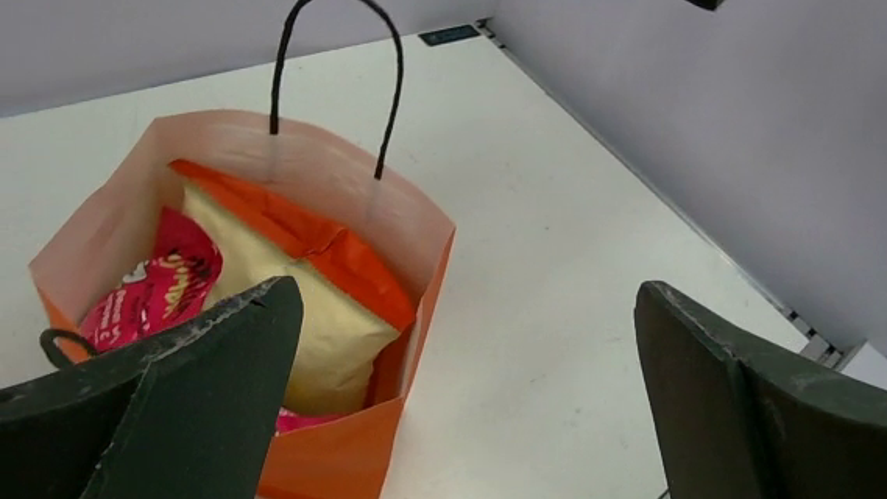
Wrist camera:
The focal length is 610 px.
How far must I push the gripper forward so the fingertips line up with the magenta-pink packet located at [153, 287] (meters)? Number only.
0.11
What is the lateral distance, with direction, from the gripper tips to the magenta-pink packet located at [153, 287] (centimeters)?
18 to the left
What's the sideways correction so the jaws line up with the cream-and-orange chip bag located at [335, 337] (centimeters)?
8 to the left
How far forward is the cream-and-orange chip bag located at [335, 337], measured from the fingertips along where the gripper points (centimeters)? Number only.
8
